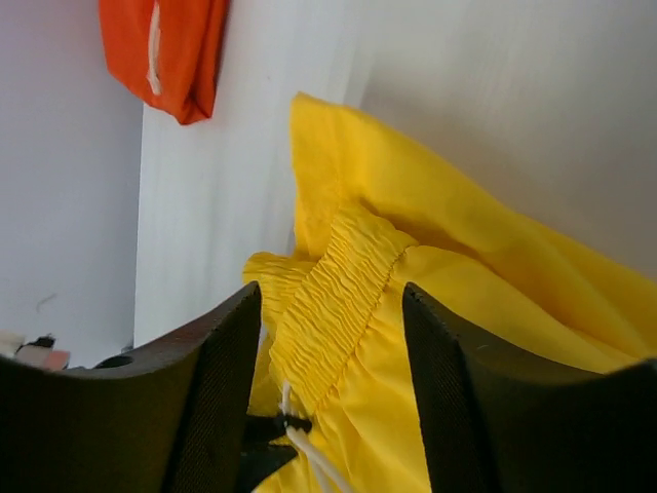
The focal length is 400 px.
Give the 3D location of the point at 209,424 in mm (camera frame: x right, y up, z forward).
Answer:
(-27, -41, 92)

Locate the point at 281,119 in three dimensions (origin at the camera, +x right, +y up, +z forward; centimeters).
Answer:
(-3.8, 10.6, 33.1)

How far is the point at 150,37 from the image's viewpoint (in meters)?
0.385

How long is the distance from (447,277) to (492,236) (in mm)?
25

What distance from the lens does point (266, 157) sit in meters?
0.353

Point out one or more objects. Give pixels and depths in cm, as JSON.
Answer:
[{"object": "yellow waistband", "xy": [344, 298], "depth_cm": 20.6}]

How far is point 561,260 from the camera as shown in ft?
0.507

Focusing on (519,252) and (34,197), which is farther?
(34,197)

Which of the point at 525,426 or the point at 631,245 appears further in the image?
the point at 631,245

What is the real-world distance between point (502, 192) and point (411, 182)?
0.181 feet

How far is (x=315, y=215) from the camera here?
0.225 meters

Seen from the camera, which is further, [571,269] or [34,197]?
[34,197]

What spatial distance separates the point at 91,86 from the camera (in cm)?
54.9

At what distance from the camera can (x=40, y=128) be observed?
0.528 m

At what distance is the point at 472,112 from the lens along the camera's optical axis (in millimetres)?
207

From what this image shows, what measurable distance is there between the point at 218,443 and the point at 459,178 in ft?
0.435

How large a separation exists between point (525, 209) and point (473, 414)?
0.471 feet

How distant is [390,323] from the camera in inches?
7.33
